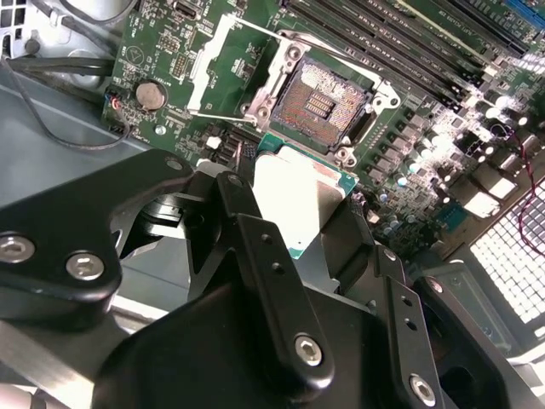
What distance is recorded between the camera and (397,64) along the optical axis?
23.3 centimetres

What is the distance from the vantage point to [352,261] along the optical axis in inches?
5.22

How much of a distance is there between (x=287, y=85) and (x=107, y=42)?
134 millimetres

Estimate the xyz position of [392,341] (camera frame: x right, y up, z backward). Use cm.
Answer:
(2.9, -3.3, -8.0)

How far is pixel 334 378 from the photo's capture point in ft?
0.23

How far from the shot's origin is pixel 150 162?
103 millimetres

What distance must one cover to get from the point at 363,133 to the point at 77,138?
0.21 metres

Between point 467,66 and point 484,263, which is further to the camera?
point 484,263

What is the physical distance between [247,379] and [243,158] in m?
0.09

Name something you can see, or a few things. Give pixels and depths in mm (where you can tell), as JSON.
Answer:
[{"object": "coin battery", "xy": [151, 94], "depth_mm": 241}, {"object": "cpu cover", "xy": [224, 65], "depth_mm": 236}, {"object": "thin lever wire", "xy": [216, 115]}]

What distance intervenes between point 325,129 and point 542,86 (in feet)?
0.52

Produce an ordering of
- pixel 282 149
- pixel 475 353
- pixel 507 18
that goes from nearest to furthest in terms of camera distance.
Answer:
pixel 475 353
pixel 282 149
pixel 507 18

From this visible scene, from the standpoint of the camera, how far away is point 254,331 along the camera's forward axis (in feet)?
0.23

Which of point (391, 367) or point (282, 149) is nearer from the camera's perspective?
point (391, 367)

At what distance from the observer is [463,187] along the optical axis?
0.28 meters

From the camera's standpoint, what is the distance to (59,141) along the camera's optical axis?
221 millimetres

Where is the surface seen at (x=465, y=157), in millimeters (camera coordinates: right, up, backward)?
(158, 37, -273)

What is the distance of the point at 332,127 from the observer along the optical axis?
10.13 inches
